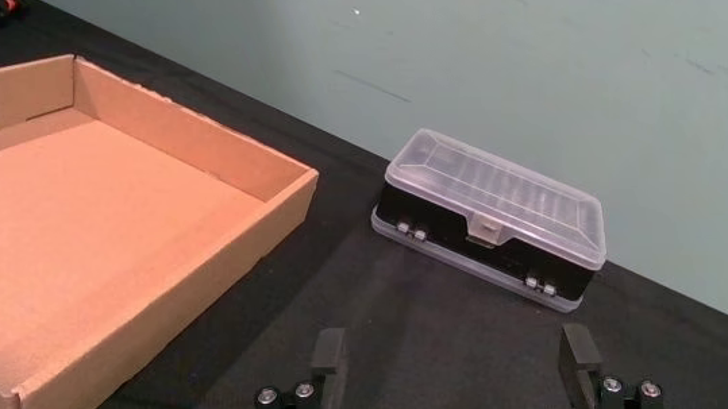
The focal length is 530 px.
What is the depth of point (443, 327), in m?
0.311
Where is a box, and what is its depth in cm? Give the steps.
Pixel: (482, 213)
Edge pixels: (386, 174), (602, 264)
Apparent span = √((602 − 386)² + (264 − 174)²) = 234 px
True span ≈ 15.0 cm
Depth = focal length × true span ÷ apparent span = 530 × 15.0 ÷ 234 = 34.0 cm
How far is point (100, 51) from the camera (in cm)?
46.8
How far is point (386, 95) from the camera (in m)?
0.736
